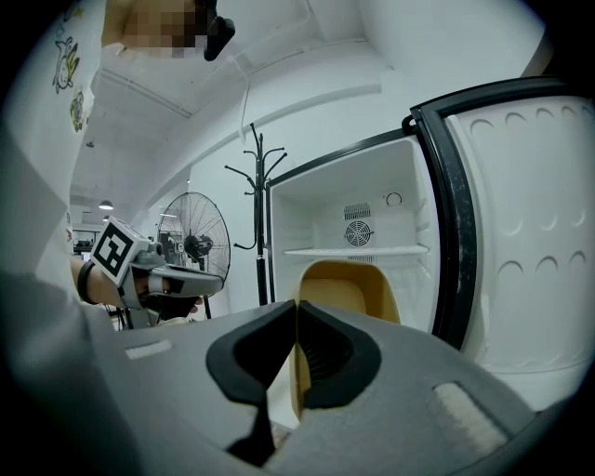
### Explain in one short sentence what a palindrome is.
A palindrome is a word or phrase that reads the same forwards and backwards.

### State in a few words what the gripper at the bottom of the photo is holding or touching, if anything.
A yellow plastic container

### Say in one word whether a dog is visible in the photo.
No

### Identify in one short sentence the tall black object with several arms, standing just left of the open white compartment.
It is a coat rack.

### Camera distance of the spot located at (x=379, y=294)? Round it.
0.14m

